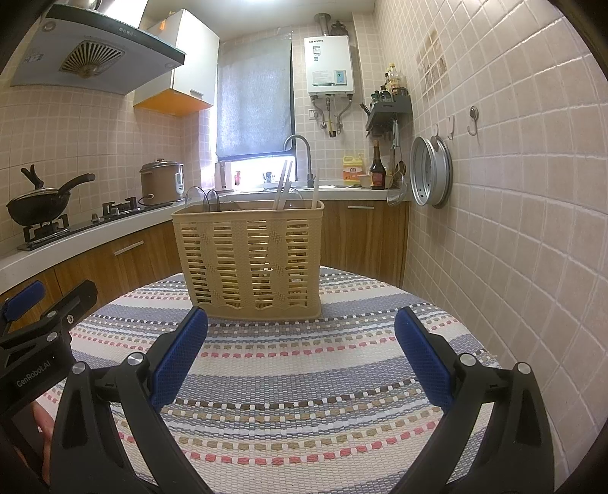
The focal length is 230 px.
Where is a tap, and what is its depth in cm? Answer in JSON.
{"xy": [309, 166], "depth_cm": 155.6}
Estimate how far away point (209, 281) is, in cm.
27.8
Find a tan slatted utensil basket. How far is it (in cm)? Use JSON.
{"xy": [251, 258], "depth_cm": 26.5}
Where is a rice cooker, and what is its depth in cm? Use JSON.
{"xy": [162, 181], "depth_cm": 106.6}
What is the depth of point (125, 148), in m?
1.03
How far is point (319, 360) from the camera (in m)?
0.23
